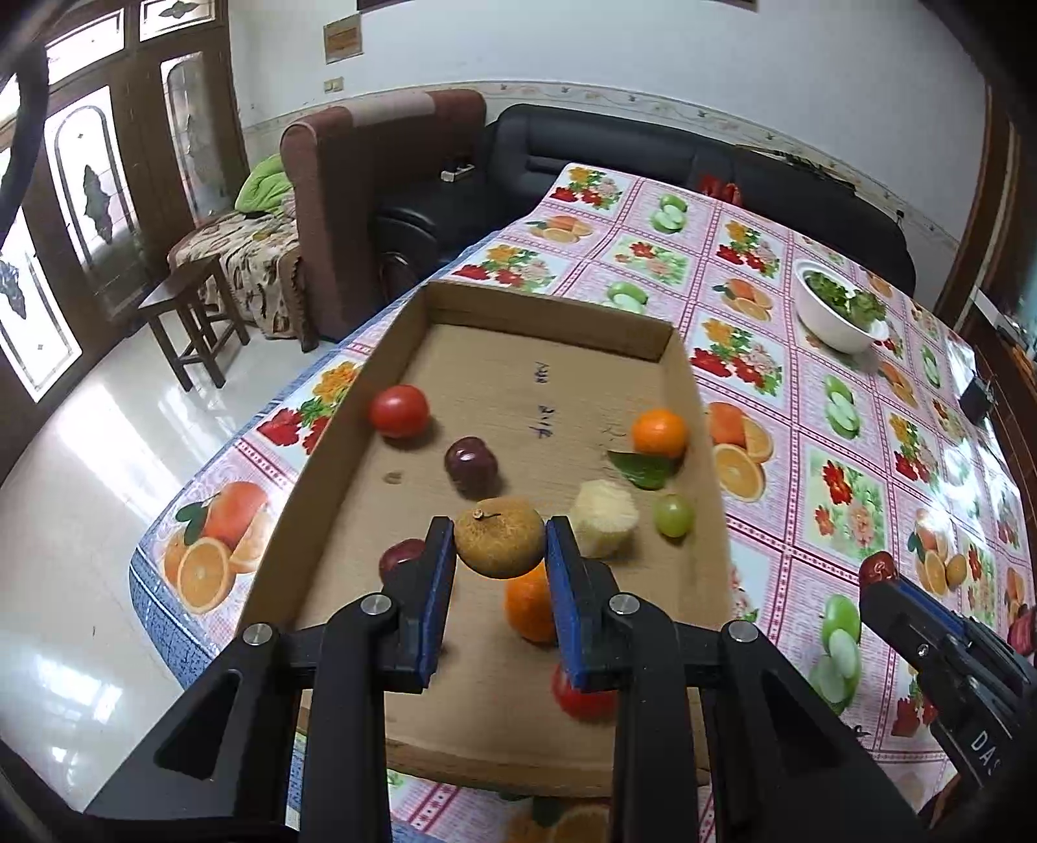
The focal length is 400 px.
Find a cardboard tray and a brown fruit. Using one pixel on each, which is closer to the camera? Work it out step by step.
Cardboard tray: pixel (494, 358), depth ≈ 29.7 cm
Brown fruit: pixel (498, 537), depth ≈ 10.8 cm
Depths: 10.8 < 29.7
Closer to the camera: brown fruit
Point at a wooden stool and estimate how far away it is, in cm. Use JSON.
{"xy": [178, 294], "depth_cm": 110.5}
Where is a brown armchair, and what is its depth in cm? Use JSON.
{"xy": [365, 147], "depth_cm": 103.4}
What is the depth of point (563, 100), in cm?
131.0
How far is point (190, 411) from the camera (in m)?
1.349
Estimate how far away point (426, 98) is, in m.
1.151
